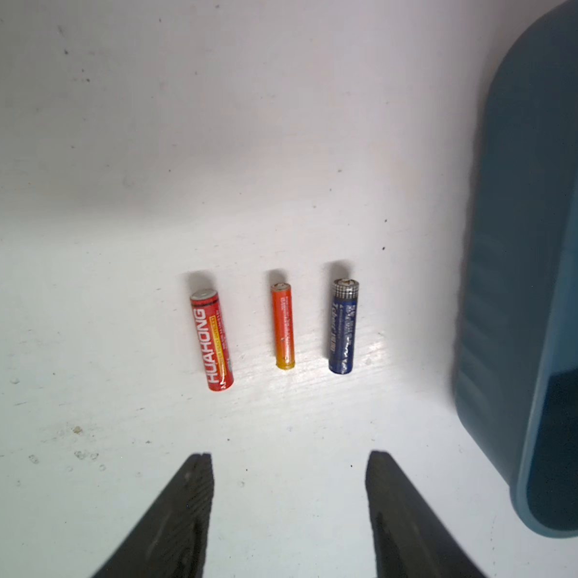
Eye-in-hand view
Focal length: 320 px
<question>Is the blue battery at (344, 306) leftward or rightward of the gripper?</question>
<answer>right</answer>
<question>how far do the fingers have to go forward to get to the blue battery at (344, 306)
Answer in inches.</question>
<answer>3.1</answer>
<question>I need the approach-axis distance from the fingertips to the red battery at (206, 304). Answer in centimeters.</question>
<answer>6.7</answer>
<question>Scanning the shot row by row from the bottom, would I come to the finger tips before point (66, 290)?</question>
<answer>yes</answer>
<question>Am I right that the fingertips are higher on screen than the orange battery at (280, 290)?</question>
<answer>no</answer>
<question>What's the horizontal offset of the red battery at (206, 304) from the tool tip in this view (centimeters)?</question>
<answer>4.0 left</answer>
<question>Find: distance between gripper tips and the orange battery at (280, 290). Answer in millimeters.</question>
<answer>79</answer>
